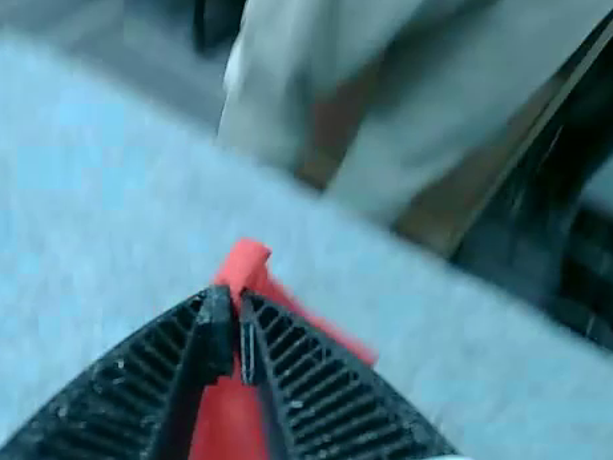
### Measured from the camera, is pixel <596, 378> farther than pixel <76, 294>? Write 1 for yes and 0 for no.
1

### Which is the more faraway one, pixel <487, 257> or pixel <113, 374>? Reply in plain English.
Given pixel <487, 257> and pixel <113, 374>, the farther one from the lens is pixel <487, 257>.

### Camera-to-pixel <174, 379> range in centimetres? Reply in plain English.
The z-distance from the camera to pixel <174, 379> is 10.3 centimeters.

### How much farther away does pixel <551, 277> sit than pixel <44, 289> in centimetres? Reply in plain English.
How much farther pixel <551, 277> is than pixel <44, 289> from the camera: 107.7 centimeters.

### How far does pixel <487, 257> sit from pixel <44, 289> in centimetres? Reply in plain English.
Measured in 3D, the distance from pixel <44, 289> to pixel <487, 257> is 125.5 centimeters.

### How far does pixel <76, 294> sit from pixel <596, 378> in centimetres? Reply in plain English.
Between pixel <596, 378> and pixel <76, 294>, the distance is 44.5 centimeters.

